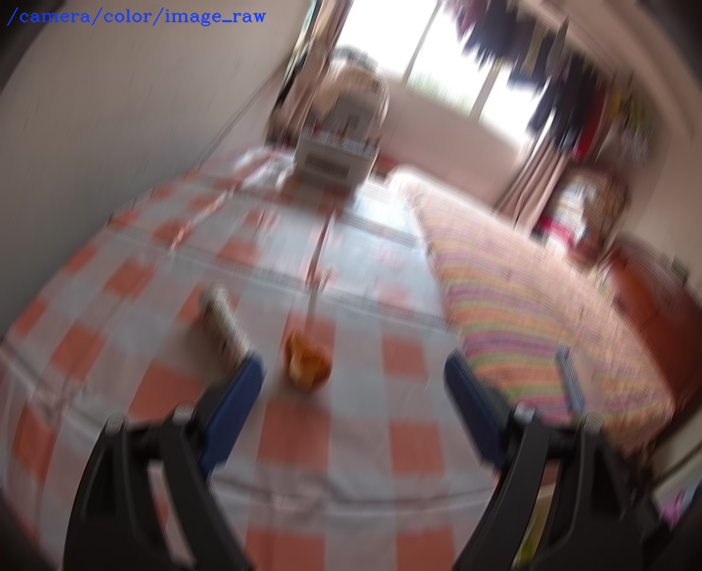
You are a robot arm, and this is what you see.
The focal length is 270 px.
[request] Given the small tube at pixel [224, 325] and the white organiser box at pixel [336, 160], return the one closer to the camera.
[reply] small tube
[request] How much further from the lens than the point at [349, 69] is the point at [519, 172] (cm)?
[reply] 86.7
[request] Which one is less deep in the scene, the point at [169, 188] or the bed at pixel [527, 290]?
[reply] point at [169, 188]
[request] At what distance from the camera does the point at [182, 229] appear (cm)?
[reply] 33.6
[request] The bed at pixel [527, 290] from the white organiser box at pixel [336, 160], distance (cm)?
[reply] 58.9
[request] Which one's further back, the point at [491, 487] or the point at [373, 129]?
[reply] point at [373, 129]
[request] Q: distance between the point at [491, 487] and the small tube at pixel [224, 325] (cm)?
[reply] 30.7
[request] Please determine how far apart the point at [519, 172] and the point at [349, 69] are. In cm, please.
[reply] 202.6
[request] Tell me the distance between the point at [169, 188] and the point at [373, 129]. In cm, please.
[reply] 183.6
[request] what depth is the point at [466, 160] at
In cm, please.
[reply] 231.7
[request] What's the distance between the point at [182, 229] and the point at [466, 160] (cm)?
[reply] 270.6
